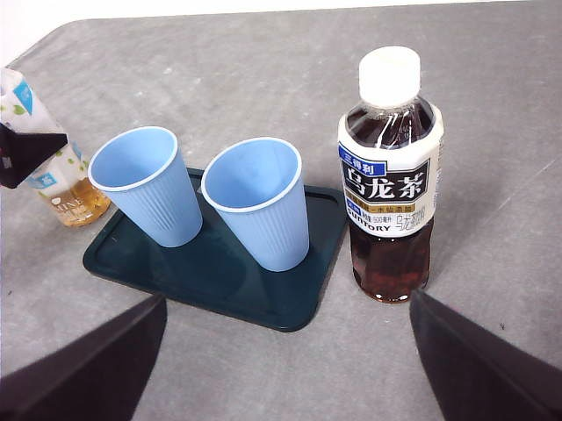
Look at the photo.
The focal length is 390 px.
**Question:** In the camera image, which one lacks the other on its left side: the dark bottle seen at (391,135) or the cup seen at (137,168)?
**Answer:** the cup

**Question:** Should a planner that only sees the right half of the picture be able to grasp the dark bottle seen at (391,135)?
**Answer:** yes

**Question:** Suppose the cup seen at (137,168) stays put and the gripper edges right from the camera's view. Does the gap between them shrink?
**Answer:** no

